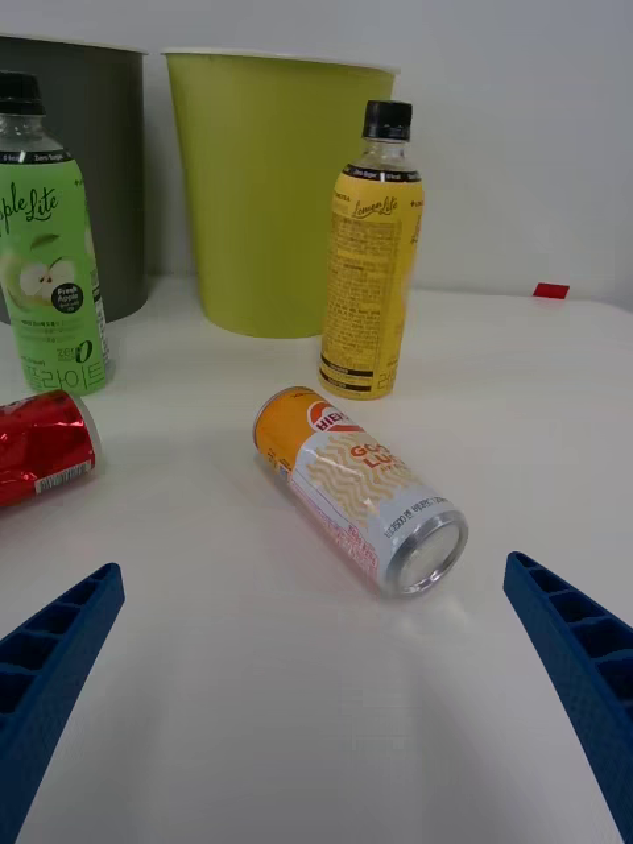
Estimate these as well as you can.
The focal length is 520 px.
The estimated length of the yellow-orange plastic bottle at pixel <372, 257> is 206 mm.
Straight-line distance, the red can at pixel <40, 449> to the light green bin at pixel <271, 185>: 282 mm.
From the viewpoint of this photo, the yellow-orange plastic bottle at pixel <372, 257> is 353 mm away.
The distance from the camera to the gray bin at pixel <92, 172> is 436 mm.
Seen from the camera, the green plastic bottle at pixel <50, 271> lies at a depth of 338 mm.
